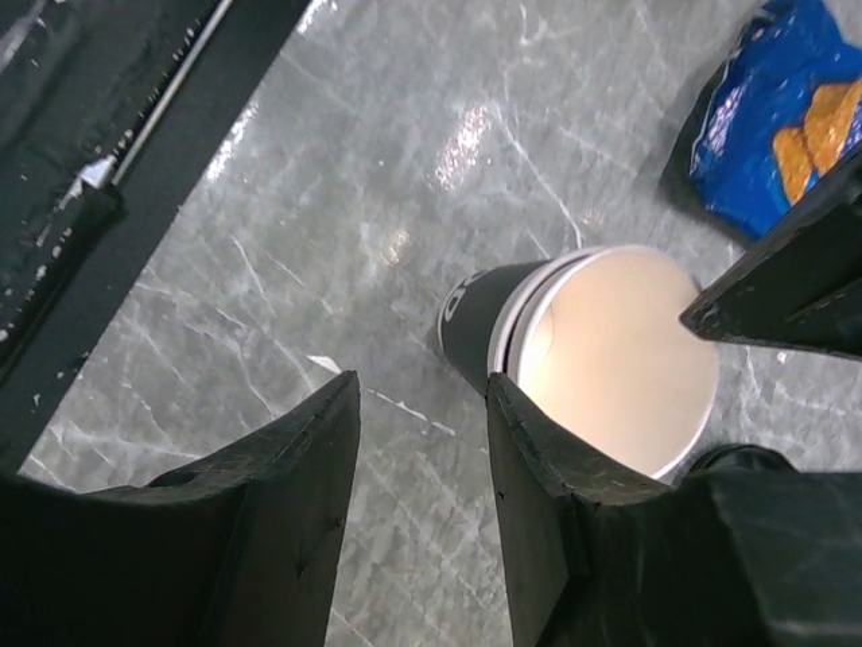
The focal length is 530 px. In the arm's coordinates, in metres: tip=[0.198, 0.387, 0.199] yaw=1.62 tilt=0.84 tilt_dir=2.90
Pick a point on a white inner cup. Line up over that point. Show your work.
White inner cup: at (602, 353)
Where the gripper would land: (343, 326)
Error right in the image: about 0.099 m
Error up in the image: about -0.004 m
Image right, in the arm's axes = (cos(yaw), sin(yaw)) = (cos(1.62), sin(1.62)) = (-0.049, 0.999)
Image up, in the arm's axes = (-sin(yaw), cos(yaw)) = (-0.999, -0.049)
Move = error right * image right + error up * image up = 0.099 * (-0.049, 0.999) + (-0.004) * (-0.999, -0.049) = (-0.001, 0.099) m
Target = tip + move = (0.198, 0.387) + (-0.001, 0.099) = (0.197, 0.486) m
Distance to move = sqrt((-0.001)^2 + 0.099^2) = 0.099 m
Lined up before the move (within 0.02 m)? 0.099 >= 0.02, so no
